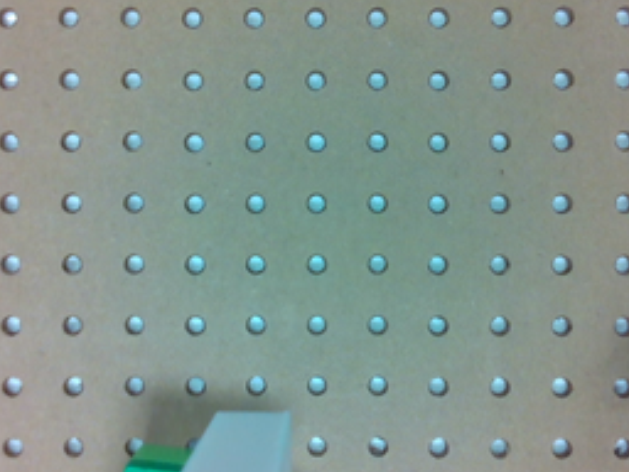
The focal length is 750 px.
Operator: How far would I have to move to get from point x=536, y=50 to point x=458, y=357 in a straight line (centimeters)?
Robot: Around 13 cm.
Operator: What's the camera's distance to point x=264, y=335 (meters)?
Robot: Roughly 0.31 m from the viewpoint.
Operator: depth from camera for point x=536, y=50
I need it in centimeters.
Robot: It's roughly 31 cm from the lens.
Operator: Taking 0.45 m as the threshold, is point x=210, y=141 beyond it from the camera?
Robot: No.
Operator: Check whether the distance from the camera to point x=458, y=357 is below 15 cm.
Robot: No.
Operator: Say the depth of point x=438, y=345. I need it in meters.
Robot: 0.31 m from the camera.
